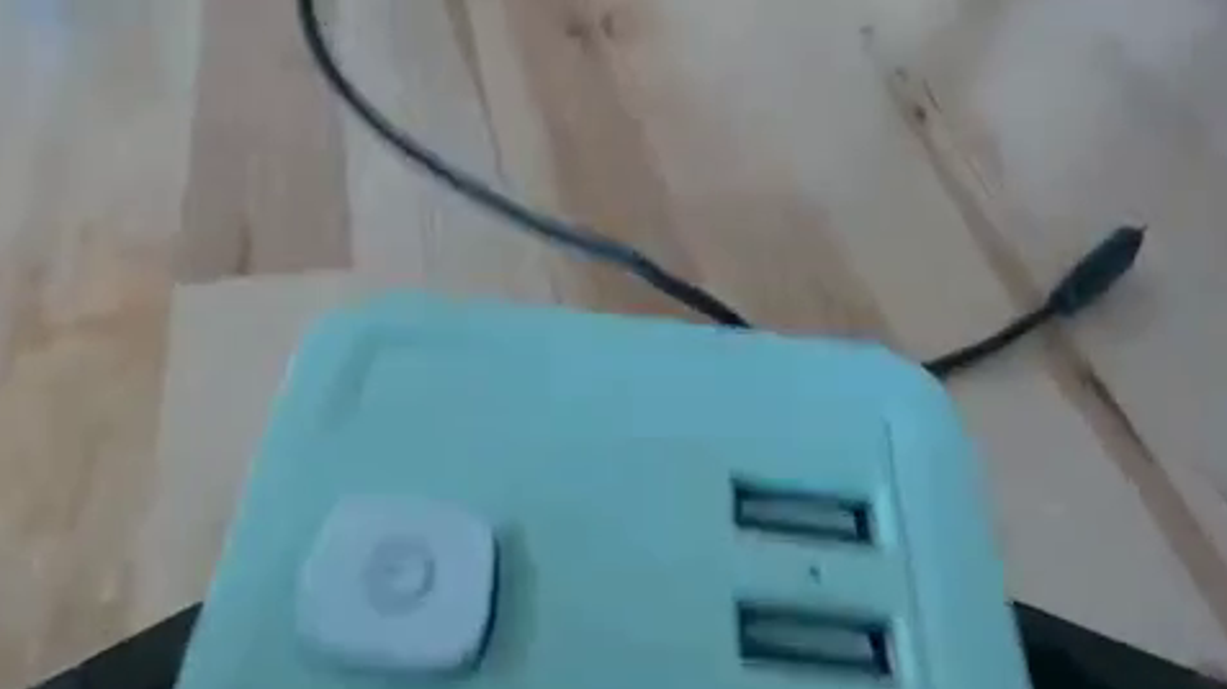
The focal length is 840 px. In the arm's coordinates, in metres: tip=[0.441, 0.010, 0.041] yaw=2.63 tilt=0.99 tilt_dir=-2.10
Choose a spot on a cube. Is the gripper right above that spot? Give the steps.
Cube: at (585, 680)
Spot straight below the gripper: (591, 599)
Gap right in the image: about -0.005 m
Gap up in the image: about -0.027 m
Image right, in the arm's axes = (cos(yaw), sin(yaw)) = (cos(2.63), sin(2.63)) = (-0.872, 0.490)
Image up, in the arm's axes = (-sin(yaw), cos(yaw)) = (-0.490, -0.872)
Move = gap right * image right + gap up * image up = -0.005 * (-0.872, 0.490) + (-0.027) * (-0.490, -0.872) = (0.018, 0.021) m
Target = tip + move = (0.441, 0.010) + (0.018, 0.021) = (0.459, 0.031) m
Distance to move = sqrt(0.018^2 + 0.021^2) = 0.028 m
Lined up (within 0.02 m)? 0.028 >= 0.02, so no
